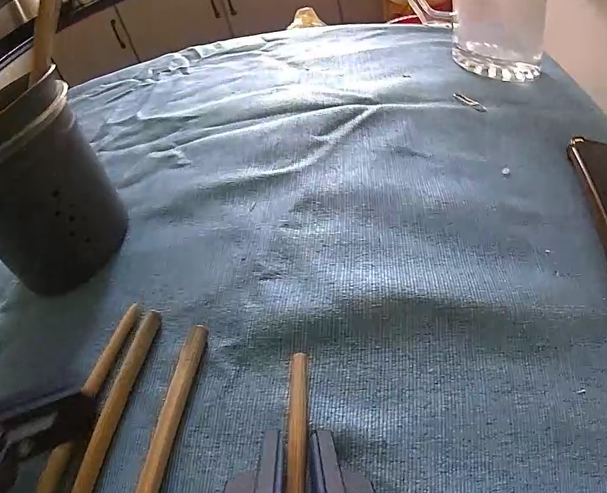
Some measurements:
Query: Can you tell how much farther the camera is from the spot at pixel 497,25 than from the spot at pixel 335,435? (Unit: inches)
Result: 5.5in.
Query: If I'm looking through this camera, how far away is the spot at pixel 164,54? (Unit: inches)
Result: 51.0in.
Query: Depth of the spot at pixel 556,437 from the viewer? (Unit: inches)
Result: 4.1in.
